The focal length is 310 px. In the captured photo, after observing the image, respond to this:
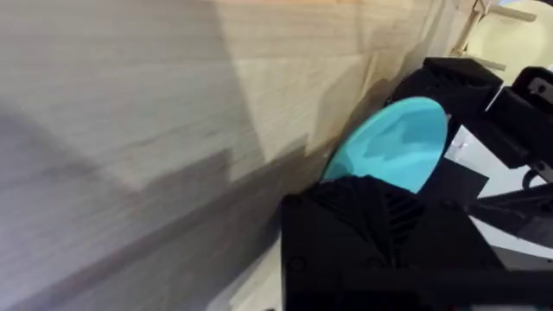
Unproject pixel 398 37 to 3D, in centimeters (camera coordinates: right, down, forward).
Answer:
(7.7, -7.5, 19.4)

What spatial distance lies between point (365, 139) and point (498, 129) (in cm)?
14.8

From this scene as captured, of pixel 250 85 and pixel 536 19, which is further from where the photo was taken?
pixel 536 19

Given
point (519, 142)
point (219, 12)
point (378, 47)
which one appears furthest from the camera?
point (519, 142)

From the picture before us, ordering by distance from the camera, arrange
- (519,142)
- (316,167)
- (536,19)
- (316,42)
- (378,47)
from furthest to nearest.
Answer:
(536,19), (519,142), (316,167), (378,47), (316,42)

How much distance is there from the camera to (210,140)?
8.7 cm

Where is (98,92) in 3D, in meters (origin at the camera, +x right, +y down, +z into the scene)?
(-0.031, -0.012, 0.055)

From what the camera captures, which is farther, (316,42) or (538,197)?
(538,197)

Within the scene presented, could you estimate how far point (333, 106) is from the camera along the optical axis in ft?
0.504

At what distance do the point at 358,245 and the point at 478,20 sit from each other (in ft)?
1.543

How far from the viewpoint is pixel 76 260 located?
67mm

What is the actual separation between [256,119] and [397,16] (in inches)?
4.77

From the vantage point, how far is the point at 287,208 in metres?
0.147

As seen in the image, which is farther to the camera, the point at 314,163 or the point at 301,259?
the point at 314,163

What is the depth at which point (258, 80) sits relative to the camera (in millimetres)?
93

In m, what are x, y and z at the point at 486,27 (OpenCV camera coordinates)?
(0.307, -0.189, 0.453)

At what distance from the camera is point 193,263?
0.110 m

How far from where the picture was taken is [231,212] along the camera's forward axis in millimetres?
115

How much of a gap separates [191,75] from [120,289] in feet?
0.195

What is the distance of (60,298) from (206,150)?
4.7cm

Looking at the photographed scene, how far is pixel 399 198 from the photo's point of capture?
0.151 metres

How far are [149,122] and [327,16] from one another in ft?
0.245

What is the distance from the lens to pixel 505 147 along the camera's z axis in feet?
0.831
